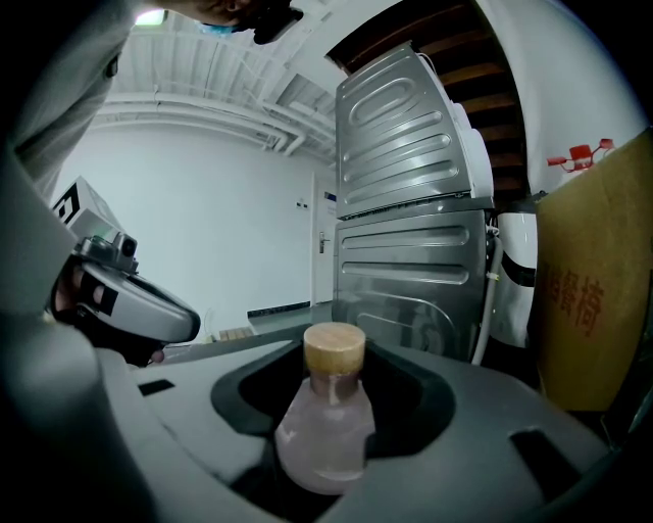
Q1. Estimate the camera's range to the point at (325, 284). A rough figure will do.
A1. 250 cm

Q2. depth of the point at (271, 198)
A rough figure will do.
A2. 184 cm

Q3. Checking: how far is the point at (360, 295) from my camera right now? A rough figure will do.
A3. 53 cm

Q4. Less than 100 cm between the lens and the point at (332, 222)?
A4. no

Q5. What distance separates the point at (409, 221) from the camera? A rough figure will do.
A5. 39 cm

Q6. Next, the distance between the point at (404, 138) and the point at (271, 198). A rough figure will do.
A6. 182 cm

